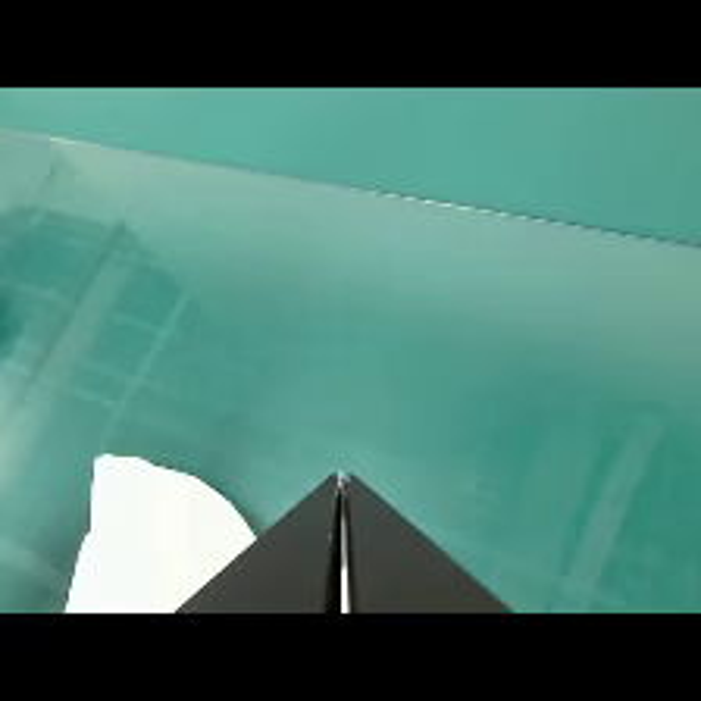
Query: Range to the surface at (x=405, y=589), in centimeters?
Result: 11.2 centimetres
Query: Range to the surface at (x=386, y=542), in centimeters?
Result: 13.0 centimetres
Query: Range to the surface at (x=217, y=586), in centimeters?
Result: 11.3 centimetres
Query: Range to the surface at (x=370, y=527), in centimeters?
Result: 13.8 centimetres
Query: What distance separates the surface at (x=386, y=542) from the surface at (x=217, y=586), in centimeters?
Result: 3.3 centimetres
Query: How far apart, point to point, are the surface at (x=370, y=527) and the surface at (x=405, y=589), in centimeters?
Result: 2.7 centimetres
